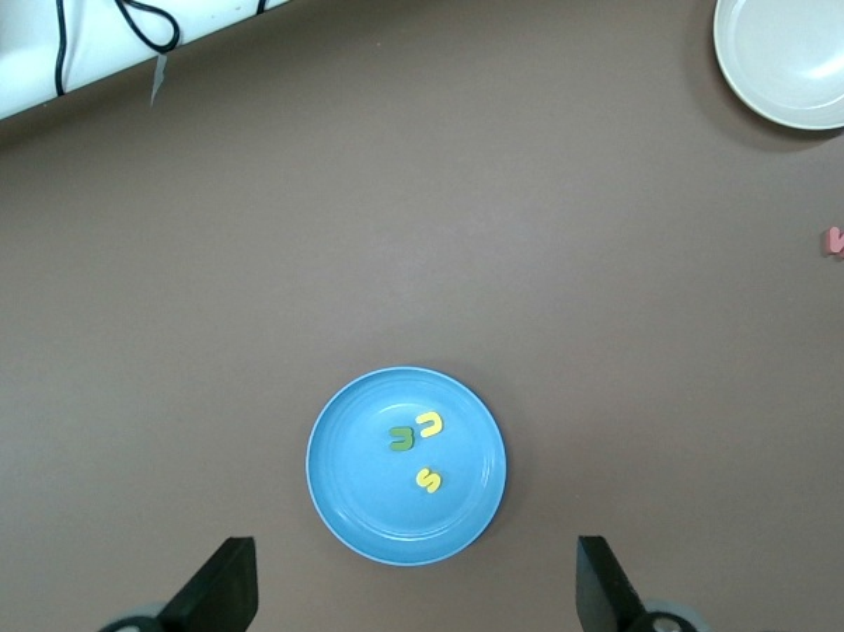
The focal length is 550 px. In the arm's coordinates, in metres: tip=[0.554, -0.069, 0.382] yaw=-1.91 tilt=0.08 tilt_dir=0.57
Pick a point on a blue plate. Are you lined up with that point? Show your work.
Blue plate: pixel (407, 449)
Where the gripper would land: (467, 391)
Gap right in the image ≈ -0.063 m
Gap up in the image ≈ -0.061 m
Image right, in the arm's axes = (cos(yaw), sin(yaw)) = (cos(-1.91), sin(-1.91)) = (-0.333, -0.943)
Image up, in the arm's axes = (-sin(yaw), cos(yaw)) = (0.943, -0.333)
Move = gap right × image right + gap up × image up = -0.063 × (-0.333, -0.943) + (-0.061) × (0.943, -0.333) = (-0.037, 0.080) m
Target = tip + move = (0.554, -0.069) + (-0.037, 0.080) = (0.517, 0.011) m
Distance to move = √((-0.037)² + 0.080²) = 0.088 m
Lined up (within 0.02 m)? 0.088 ≥ 0.02, so no
